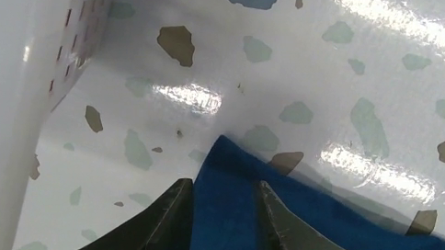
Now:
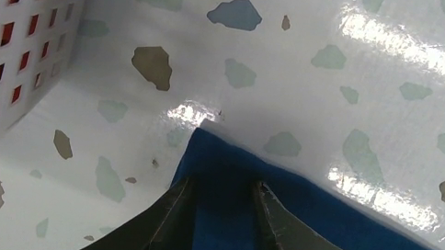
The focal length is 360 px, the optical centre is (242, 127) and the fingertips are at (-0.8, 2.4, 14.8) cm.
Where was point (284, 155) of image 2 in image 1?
[297, 123]
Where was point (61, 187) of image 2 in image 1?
[92, 158]
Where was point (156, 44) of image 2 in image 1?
[180, 24]
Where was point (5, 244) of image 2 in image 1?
[42, 213]
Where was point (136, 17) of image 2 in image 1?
out of view
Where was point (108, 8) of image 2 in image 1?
out of view
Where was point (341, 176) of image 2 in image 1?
[349, 141]
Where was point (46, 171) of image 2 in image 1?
[78, 144]
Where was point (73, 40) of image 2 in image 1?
[104, 23]
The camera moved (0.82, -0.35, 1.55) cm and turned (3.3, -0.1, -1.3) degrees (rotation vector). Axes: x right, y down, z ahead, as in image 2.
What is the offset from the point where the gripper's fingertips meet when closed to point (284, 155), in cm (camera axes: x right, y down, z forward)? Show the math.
In image 1: (297, 123)
Lens distortion: small
Corrected for the turn = (297, 123) rotated by (-3.3, 0.1, 1.3) degrees = (298, 145)
Parallax in x = 298 − 284 = 14 px
Pixels from centre = 298 − 242 = 56 px
Depth = (focal length × move right − pixels from centre × move ahead) ÷ parallax = (360 × 0.82 − 56 × 1.55) ÷ 14 = (295.2 − 86.8) ÷ 14 = 208.4 ÷ 14 = 14.9 cm
Right of the camera = (x − centre x) × depth ÷ focal length = (284 − 242) × 14.9 ÷ 360 = 1.7 cm
Down from the camera = (y − centre y) × depth ÷ focal length = (155 − 127) × 14.9 ÷ 360 = 1.2 cm
Offset = (right, down, depth) − fingertips = (1.7, 1.2, 14.9) − (-0.8, 2.4, 14.8) = (2.5, -1.2, 0.1) cm
If I closed now, would that point be between the fingertips? maybe
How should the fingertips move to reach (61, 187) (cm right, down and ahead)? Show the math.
In image 1: (92, 158)
Lens distortion: small
Corrected for the turn = (92, 158) rotated by (-3.3, 0.1, 1.3) degrees = (91, 176)
Parallax in x = 91 − 61 = 30 px
Pixels from centre = 91 − 242 = -151 px
Depth = (focal length × move right − pixels from centre × move ahead) ÷ parallax = (360 × 0.82 − (-151) × 1.55) ÷ 30 = (295.2 − (-234.05)) ÷ 30 = 529.25 ÷ 30 = 17.6 cm
Right of the camera ≈ -9.0 cm
Down from the camera ≈ 3.0 cm
Offset = (right, down, depth) − fingertips = (-9.0, 3.0, 17.6) − (-0.8, 2.4, 14.8) = (-8.2, 0.6, 2.8) cm
If I closed now, would that point be between the fingertips? no
